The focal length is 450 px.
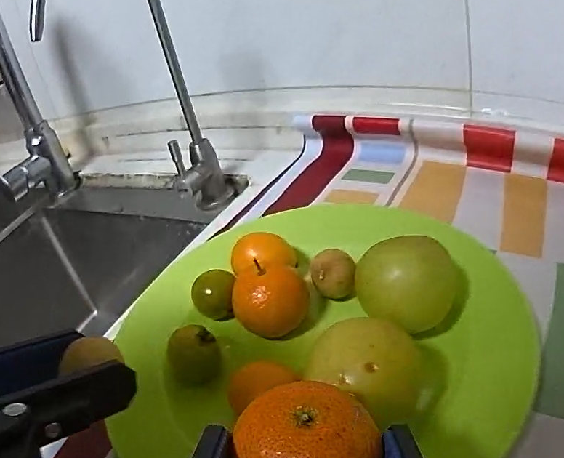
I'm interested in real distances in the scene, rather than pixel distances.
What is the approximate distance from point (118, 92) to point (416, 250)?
18.95 inches

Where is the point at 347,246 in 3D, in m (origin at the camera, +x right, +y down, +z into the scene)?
(0.040, 0.011, 0.278)

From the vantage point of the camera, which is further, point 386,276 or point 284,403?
point 386,276

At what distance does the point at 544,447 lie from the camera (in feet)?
0.49

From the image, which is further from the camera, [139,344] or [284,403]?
[139,344]

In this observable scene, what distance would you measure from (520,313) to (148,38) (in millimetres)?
467

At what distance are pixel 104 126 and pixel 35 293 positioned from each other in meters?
0.25

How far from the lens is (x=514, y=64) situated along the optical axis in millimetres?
308

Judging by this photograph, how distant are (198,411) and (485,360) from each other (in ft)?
0.45

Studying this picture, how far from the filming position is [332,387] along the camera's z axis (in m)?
0.11

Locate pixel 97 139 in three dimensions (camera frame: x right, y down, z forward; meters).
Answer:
(-0.262, -0.136, 0.598)

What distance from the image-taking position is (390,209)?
0.939 ft

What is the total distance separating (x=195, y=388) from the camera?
21.1cm

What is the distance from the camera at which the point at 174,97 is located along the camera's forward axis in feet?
1.66

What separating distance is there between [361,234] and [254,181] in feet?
0.52

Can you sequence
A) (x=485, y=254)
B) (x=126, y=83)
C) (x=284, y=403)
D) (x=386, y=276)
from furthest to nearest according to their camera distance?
(x=126, y=83) > (x=485, y=254) > (x=386, y=276) > (x=284, y=403)

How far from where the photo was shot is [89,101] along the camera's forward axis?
1.907ft

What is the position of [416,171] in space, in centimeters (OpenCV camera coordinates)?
(11.1, -5.0, 36.4)

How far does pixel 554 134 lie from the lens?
0.30 meters

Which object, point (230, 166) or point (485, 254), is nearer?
point (485, 254)

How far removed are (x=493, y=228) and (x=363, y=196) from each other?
0.343 ft

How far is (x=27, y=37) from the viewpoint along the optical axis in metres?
0.56

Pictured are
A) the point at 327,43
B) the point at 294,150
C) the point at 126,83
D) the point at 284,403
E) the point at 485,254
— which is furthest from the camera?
the point at 126,83
